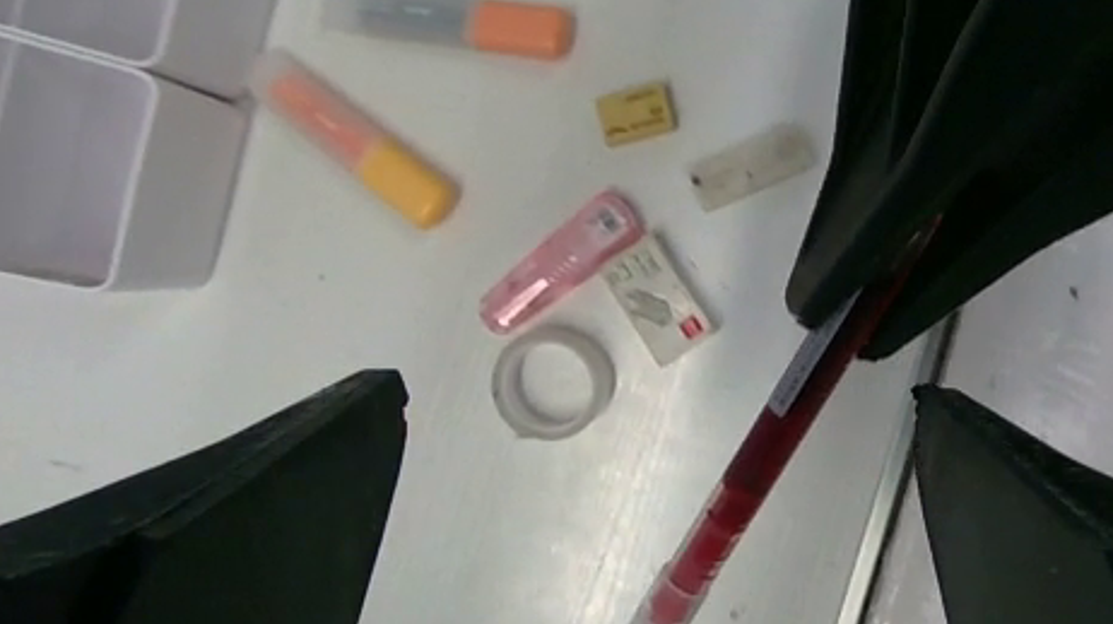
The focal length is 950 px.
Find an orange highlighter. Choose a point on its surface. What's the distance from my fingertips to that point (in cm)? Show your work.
Where the fingertips would meet: pixel (653, 401), depth ≈ 14.9 cm
Orange highlighter: pixel (287, 87), depth ≈ 44.1 cm
Ahead = object depth - fingertip depth = 44.1 - 14.9 = 29.2 cm
Right of the fingertips ≈ -18.3 cm
Down from the fingertips ≈ -11.4 cm
Straight-line distance = √(ahead² + right² + down²) = √(29.2² + (-18.3)² + (-11.4)²) = 36.3 cm
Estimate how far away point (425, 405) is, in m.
0.45
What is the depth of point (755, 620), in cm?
43.2
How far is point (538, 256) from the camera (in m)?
0.43
